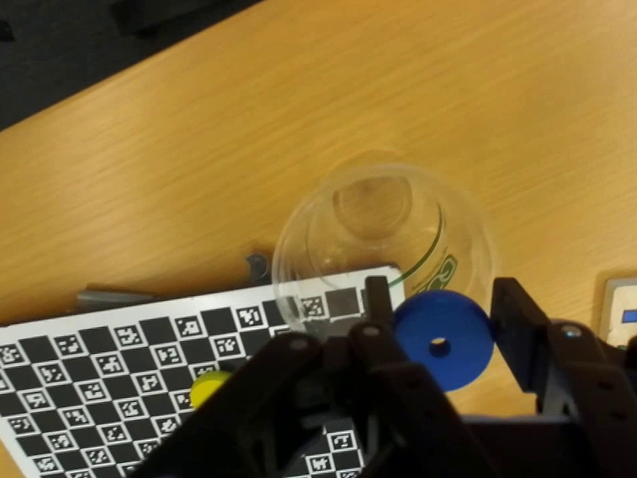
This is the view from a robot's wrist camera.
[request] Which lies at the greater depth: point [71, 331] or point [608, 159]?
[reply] point [71, 331]
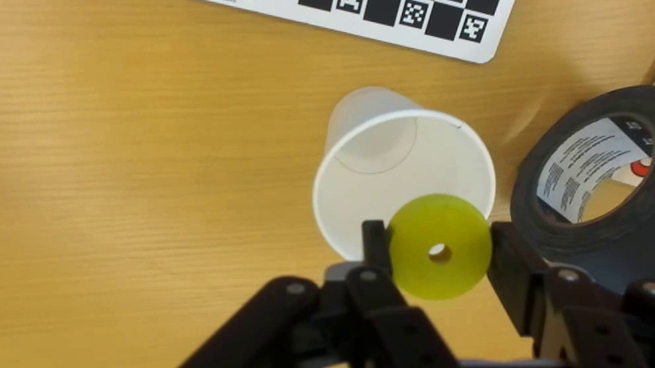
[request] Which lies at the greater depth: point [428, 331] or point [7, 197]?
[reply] point [7, 197]
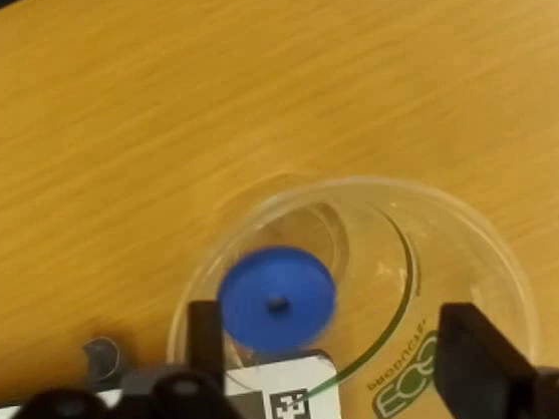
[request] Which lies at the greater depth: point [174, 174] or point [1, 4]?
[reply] point [1, 4]
